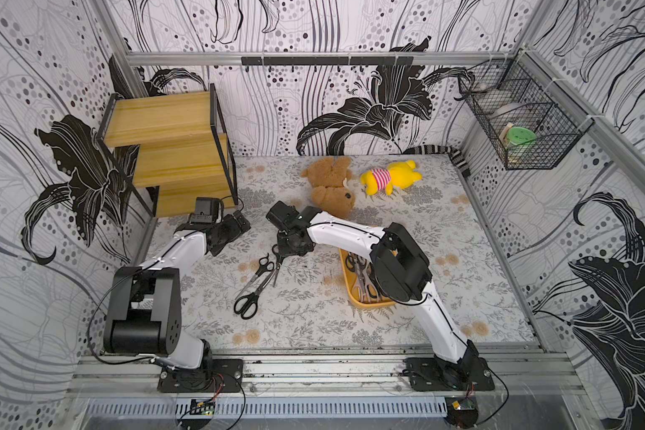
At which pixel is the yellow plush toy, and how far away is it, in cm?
(373, 181), 107.3 cm
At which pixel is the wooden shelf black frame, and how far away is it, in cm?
(184, 164), 98.8 cm
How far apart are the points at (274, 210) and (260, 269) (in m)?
0.246
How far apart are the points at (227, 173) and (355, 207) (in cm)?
45.4
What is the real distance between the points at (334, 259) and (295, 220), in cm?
29.0
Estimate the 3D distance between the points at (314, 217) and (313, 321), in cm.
32.3
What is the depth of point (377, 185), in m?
1.072
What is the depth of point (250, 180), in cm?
116.2
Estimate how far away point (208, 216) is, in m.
0.735
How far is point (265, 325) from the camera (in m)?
0.834
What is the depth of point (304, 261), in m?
0.952
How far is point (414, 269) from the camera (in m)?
0.590
